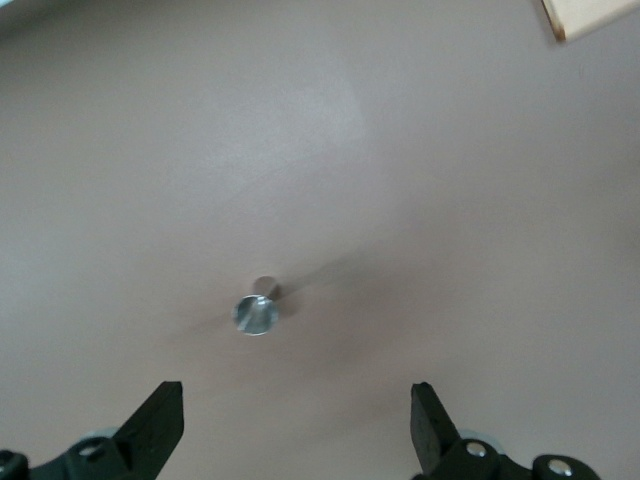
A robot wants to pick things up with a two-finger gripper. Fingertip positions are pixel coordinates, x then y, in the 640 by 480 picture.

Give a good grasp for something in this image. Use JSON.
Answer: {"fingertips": [[231, 298], [284, 320]]}

